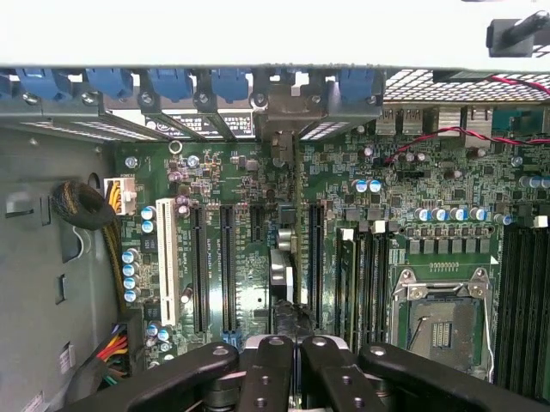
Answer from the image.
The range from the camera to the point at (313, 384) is nine centimetres.
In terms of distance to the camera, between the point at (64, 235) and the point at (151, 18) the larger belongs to the point at (64, 235).
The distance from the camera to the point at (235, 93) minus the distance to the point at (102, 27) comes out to four centimetres.
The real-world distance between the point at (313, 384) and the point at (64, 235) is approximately sixteen centimetres.
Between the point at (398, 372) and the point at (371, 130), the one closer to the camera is the point at (398, 372).
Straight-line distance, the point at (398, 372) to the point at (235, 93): ten centimetres.
